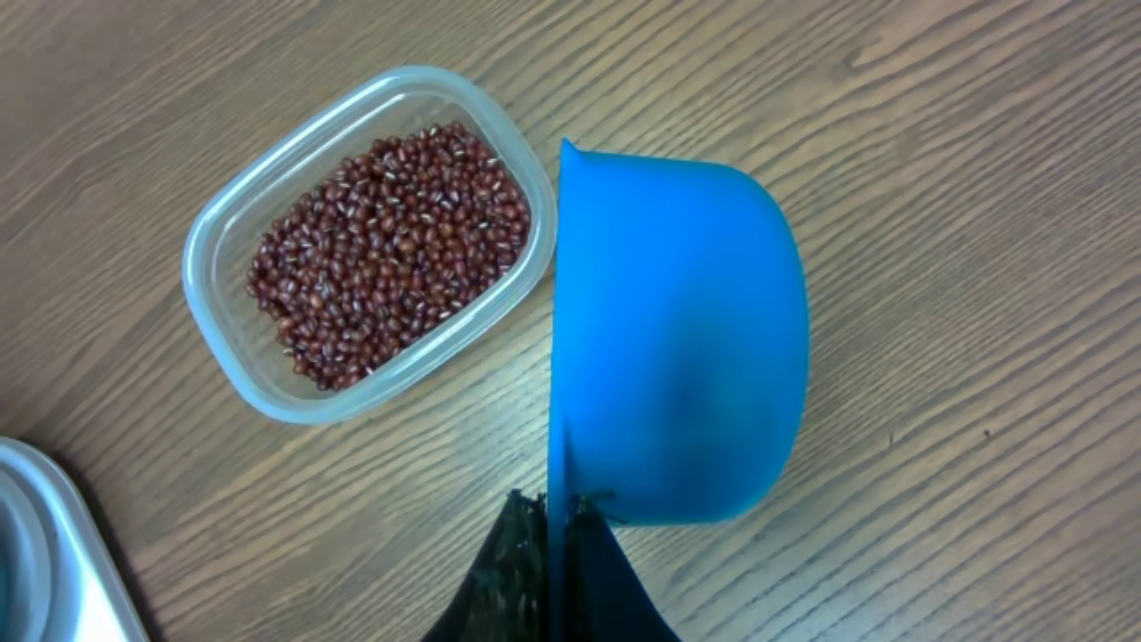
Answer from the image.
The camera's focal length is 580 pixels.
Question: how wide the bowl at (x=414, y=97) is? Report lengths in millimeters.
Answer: 161 mm

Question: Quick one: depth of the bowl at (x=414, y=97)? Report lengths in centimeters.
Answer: 25.7 cm

